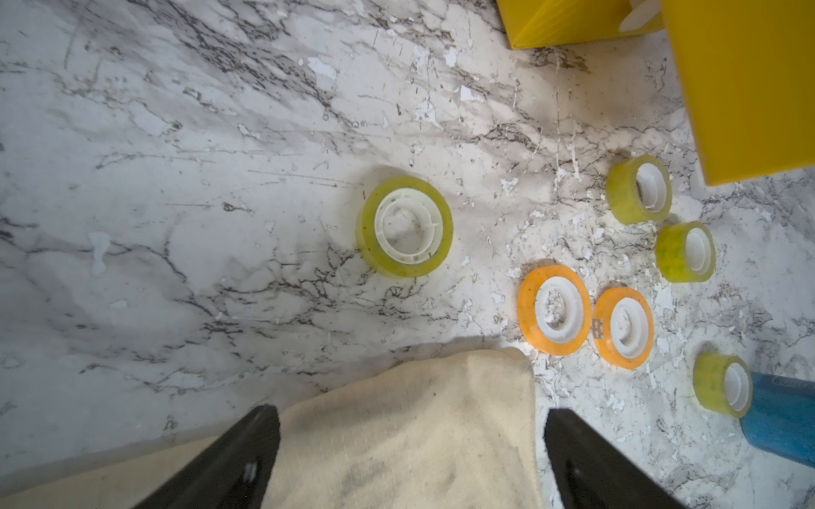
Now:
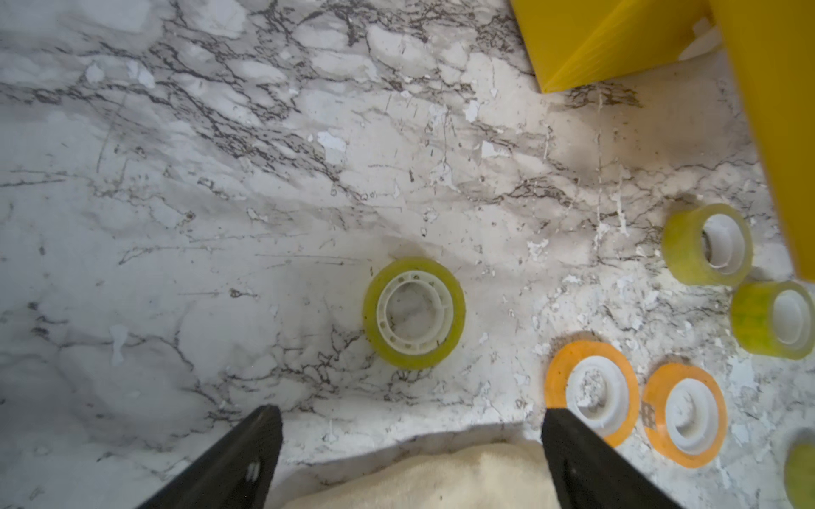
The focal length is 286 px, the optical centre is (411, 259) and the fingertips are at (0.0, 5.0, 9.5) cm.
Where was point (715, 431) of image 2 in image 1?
[645, 341]
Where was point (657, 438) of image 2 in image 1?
[604, 347]
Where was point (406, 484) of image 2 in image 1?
[404, 381]
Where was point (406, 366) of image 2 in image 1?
[402, 276]
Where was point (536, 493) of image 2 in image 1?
[514, 385]
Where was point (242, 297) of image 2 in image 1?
[235, 211]
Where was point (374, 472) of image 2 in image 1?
[371, 379]
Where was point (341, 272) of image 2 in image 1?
[334, 194]
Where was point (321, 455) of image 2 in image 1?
[321, 365]
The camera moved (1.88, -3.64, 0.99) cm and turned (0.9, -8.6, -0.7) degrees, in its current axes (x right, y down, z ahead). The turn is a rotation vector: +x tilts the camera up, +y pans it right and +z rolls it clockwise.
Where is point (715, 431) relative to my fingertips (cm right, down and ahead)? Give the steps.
Match in image 1: (645, 341)
Lens distortion: small
Corrected for the turn = (645, 341) rotated by (-0.9, 8.6, 0.7) degrees = (728, 363)
Shift in y = 363 - 431 = -68 px
Pixels from centre = 363 - 259 = 104 px
Depth = (focal length * move down - pixels from centre * move ahead) / shift = (286 * (-3.64) - 104 * 0.99) / (-68) = (-1041.04 - 102.96) / (-68) = -1144 / (-68) = 16.8 cm
Right of the camera: about 18.0 cm
Down from the camera: about 9.5 cm
Offset = (right, down, depth) - fingertips = (18.0, 9.5, 16.8) - (0.0, 5.0, 9.5) = (18.0, 4.5, 7.3) cm
Between the fingers? no
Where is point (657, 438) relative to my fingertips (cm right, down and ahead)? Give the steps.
Match in image 1: (604, 347)
Lens distortion: small
Corrected for the turn = (604, 347) rotated by (-0.9, 8.6, 0.7) degrees = (674, 366)
Shift in y = 366 - 438 = -72 px
Pixels from centre = 366 - 259 = 107 px
Depth = (focal length * move down - pixels from centre * move ahead) / shift = (286 * (-3.64) - 107 * 0.99) / (-72) = (-1041.04 - 105.93) / (-72) = -1146.97 / (-72) = 15.9 cm
Right of the camera: about 13.8 cm
Down from the camera: about 9.3 cm
Offset = (right, down, depth) - fingertips = (13.8, 9.3, 15.9) - (0.0, 5.0, 9.5) = (13.8, 4.3, 6.4) cm
Between the fingers? no
